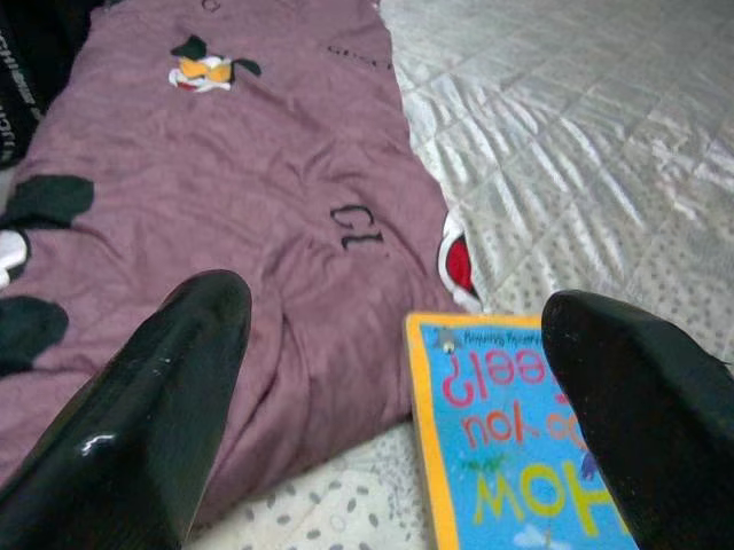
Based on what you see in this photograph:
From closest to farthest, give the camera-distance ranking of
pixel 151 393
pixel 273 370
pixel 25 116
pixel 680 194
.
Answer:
pixel 151 393 < pixel 273 370 < pixel 680 194 < pixel 25 116

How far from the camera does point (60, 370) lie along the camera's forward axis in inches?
12.21

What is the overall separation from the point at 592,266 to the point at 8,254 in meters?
0.538

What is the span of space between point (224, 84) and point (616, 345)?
621 mm

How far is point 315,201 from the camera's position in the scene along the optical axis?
46.0cm

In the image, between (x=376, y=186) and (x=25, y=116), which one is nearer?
(x=376, y=186)

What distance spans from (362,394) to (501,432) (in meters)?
0.100

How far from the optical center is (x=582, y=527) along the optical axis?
291 mm

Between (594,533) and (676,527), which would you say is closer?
(676,527)

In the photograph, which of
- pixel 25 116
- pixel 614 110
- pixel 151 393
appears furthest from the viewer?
pixel 25 116

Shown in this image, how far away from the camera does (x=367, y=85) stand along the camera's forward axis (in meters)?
0.625

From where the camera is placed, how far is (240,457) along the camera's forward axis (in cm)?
25.2

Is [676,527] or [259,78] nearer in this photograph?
[676,527]

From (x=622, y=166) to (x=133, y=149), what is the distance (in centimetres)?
59.1

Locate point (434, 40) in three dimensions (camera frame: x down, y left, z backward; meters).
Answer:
(-0.409, -0.109, -0.799)

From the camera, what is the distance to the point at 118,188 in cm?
44.1

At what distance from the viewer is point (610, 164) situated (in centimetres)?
60.2

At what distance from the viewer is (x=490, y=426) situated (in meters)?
0.319

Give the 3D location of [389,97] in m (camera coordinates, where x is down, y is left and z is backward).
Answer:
(-0.240, -0.024, -0.622)

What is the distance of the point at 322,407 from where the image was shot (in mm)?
286

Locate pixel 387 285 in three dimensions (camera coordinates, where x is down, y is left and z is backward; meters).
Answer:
(0.008, -0.012, -0.358)

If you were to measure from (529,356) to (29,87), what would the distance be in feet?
3.653

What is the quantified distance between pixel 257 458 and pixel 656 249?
1.518 feet
